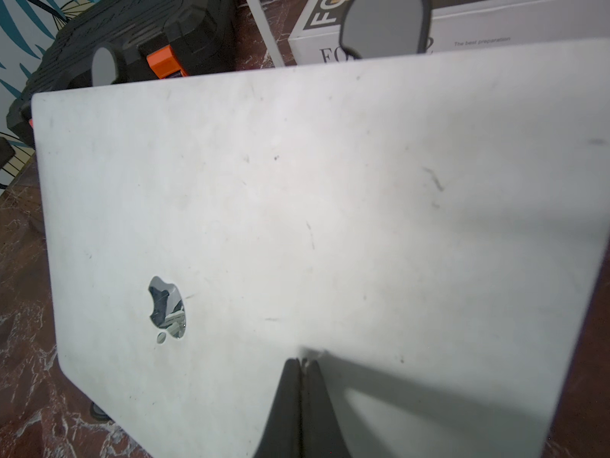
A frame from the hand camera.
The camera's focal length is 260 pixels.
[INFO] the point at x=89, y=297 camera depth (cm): 17.9
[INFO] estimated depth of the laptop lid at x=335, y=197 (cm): 8.6
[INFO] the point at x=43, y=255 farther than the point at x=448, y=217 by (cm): 26.7
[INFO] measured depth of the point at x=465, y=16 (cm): 18.8
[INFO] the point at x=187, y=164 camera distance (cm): 11.9
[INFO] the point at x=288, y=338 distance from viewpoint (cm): 10.1
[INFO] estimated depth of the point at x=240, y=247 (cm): 10.9
